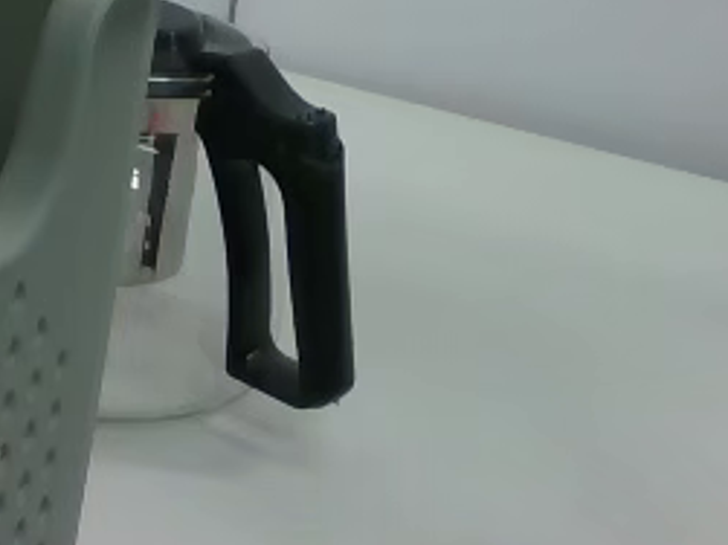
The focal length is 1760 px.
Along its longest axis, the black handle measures 109 mm.
